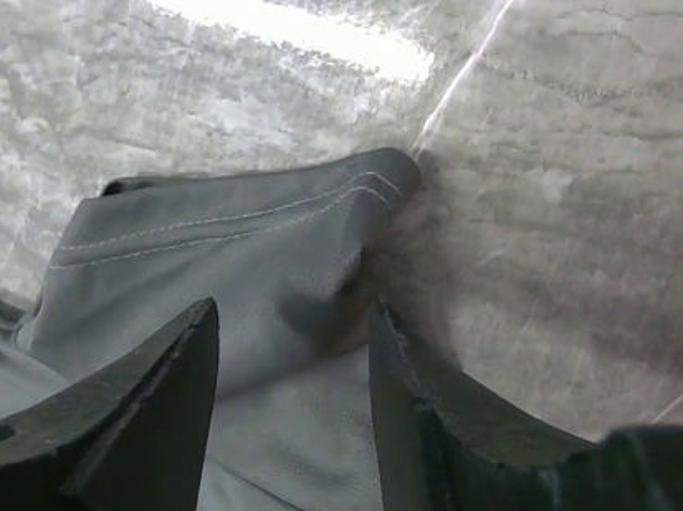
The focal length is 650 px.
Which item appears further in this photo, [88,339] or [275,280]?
[88,339]

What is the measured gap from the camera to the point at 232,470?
0.229 metres

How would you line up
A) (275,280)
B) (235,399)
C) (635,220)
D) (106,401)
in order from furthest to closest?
(235,399), (275,280), (635,220), (106,401)

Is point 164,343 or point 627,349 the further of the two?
point 627,349

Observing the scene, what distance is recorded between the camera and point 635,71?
0.516 feet

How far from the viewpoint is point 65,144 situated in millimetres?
220

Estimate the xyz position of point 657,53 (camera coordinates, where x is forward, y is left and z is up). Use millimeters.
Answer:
(155, -75, 48)

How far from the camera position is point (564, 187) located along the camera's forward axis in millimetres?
169

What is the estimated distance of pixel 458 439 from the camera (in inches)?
2.89

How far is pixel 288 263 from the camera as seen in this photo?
18.4 centimetres

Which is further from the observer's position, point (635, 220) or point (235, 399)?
point (235, 399)

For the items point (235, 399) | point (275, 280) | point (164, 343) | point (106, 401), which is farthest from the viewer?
point (235, 399)

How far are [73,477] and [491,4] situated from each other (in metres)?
0.147

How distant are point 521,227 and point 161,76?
0.118 m

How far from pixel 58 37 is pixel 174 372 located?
0.510ft

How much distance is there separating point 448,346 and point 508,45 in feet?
0.277

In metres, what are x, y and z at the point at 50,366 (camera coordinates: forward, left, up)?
(0.226, 0.103, -0.039)

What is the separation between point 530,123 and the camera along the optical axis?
0.552 feet

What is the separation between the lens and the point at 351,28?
0.582 ft

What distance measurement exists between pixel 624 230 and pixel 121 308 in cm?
15.3

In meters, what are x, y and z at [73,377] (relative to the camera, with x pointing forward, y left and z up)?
(0.227, 0.095, -0.043)

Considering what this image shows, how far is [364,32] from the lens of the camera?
0.176 meters
